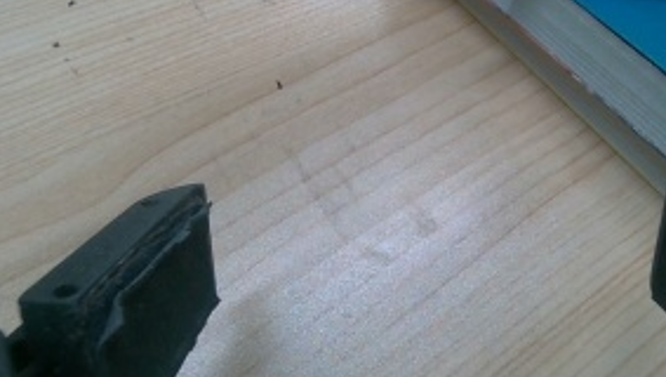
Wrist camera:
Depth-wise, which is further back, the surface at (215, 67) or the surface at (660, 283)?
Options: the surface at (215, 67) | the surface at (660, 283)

the surface at (215, 67)

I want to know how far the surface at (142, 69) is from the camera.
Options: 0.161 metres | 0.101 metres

0.161 metres

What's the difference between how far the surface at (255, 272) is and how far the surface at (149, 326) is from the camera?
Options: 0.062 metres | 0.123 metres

0.062 metres

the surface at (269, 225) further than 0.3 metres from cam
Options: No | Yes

No

